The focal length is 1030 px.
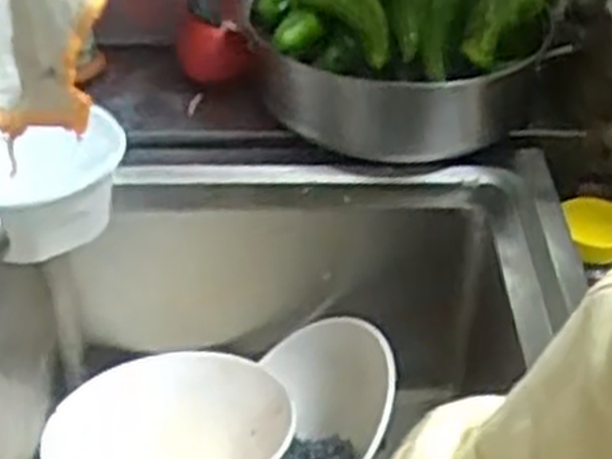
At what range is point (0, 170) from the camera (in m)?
0.853

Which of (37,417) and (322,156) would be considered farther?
(37,417)

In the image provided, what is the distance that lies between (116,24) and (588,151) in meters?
0.499

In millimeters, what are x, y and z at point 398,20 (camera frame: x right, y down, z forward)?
(87, -191, 982)

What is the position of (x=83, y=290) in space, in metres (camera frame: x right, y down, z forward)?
(-0.216, 0.061, 1.027)

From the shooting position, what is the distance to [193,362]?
1.039m

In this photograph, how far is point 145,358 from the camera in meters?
1.032

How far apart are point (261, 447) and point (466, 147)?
35.2 cm

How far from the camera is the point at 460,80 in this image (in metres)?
0.952

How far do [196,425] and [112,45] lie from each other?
412 millimetres

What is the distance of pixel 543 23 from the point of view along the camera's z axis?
105.2 cm

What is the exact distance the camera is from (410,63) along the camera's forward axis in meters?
0.987

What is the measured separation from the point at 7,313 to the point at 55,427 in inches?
4.98

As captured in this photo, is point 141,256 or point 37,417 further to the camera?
point 37,417

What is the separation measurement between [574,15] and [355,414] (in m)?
0.463

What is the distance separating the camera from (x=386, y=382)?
0.945 m

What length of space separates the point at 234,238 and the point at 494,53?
0.977 ft

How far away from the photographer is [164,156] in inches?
39.93

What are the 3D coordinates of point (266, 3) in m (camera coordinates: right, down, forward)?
(-0.039, -0.229, 1.106)

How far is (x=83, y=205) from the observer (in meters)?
0.868
